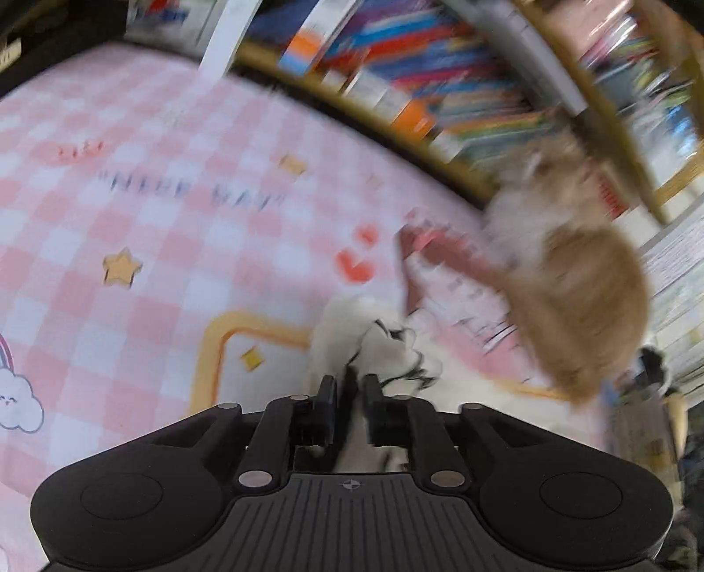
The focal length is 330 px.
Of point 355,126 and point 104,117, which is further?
point 355,126

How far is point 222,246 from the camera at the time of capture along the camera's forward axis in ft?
0.667

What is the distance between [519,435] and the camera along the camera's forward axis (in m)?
0.075

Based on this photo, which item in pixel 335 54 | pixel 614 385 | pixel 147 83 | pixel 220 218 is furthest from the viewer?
pixel 614 385

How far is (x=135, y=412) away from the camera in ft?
0.403

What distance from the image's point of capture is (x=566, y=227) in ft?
1.188

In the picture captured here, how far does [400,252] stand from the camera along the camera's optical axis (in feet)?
1.033

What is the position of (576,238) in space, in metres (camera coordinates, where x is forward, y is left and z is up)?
(0.358, -0.298, 0.084)

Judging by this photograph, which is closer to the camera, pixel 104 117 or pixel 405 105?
pixel 104 117

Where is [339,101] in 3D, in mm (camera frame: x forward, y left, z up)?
(398, 18, 280)

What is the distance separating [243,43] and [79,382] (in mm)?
465

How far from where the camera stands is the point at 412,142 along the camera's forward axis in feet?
1.484

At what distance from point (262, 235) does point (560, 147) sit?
0.414 meters

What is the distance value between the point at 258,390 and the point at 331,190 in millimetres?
214

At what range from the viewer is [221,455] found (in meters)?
0.070

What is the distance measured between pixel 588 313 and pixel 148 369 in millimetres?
466

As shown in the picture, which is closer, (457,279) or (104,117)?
(104,117)

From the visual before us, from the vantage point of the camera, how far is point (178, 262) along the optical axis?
7.02 inches

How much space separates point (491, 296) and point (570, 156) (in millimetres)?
236

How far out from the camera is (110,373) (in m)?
0.124

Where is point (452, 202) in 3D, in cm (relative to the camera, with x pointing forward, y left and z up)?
(48.5, -15.7, 15.7)

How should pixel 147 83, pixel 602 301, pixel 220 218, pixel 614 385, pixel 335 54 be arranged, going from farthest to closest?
1. pixel 614 385
2. pixel 335 54
3. pixel 602 301
4. pixel 147 83
5. pixel 220 218

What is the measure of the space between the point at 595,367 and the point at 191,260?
49.5cm
